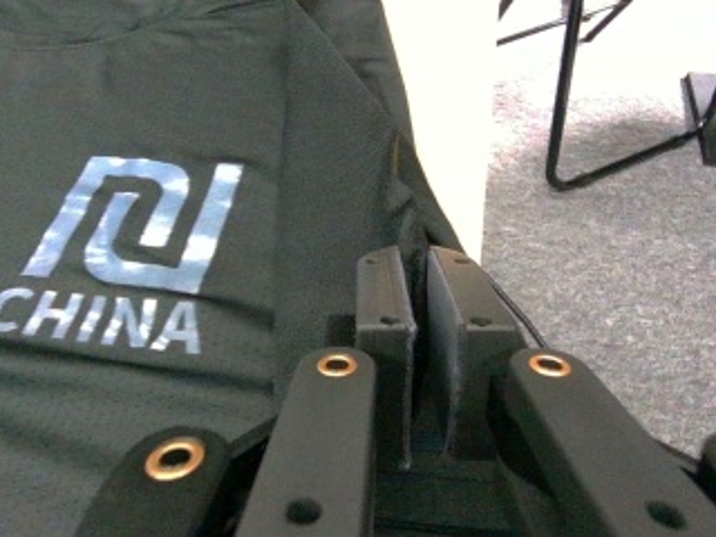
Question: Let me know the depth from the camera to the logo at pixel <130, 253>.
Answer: 6.7 in

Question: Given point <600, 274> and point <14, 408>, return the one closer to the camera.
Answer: point <14, 408>

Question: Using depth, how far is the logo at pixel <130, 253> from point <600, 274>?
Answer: 35.5 in

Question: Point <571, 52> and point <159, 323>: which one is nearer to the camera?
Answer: point <159, 323>

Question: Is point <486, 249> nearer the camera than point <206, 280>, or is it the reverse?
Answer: point <206, 280>

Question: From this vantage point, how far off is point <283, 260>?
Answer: 6.5 in

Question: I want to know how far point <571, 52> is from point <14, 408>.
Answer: 35.4 in

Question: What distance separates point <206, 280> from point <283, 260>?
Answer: 1.0 in

